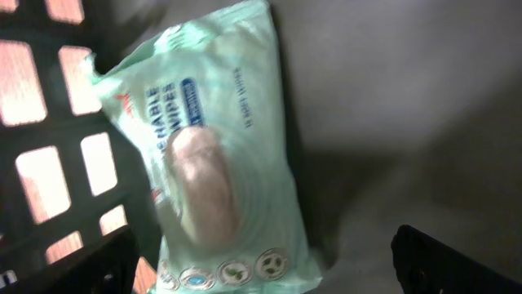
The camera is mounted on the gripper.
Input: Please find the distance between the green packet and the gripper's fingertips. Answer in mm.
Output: 58 mm
